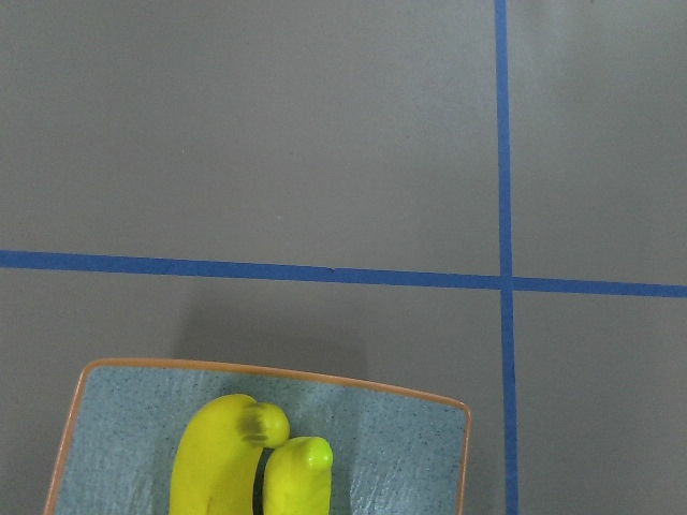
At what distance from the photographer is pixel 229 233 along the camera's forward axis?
0.327m

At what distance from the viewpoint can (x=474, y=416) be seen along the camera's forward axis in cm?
35.6

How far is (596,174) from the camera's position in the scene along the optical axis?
408mm

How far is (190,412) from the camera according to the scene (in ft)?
0.858

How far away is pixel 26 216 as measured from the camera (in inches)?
11.74

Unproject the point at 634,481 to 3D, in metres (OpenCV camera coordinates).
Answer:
(0.226, 0.172, 0.384)

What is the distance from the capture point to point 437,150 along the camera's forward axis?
37.3 cm

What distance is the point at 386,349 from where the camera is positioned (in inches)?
13.60

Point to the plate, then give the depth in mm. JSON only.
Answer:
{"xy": [397, 451], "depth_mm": 288}

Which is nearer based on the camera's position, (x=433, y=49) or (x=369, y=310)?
(x=369, y=310)

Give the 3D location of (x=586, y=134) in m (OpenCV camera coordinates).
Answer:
(0.200, -0.103, 0.410)

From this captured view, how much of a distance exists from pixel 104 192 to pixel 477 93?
27.9 cm

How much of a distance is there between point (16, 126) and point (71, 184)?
4.7cm

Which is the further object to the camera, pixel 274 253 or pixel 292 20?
pixel 292 20

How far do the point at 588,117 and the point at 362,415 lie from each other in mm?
311

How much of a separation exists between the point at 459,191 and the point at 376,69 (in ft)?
0.361

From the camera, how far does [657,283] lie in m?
0.412
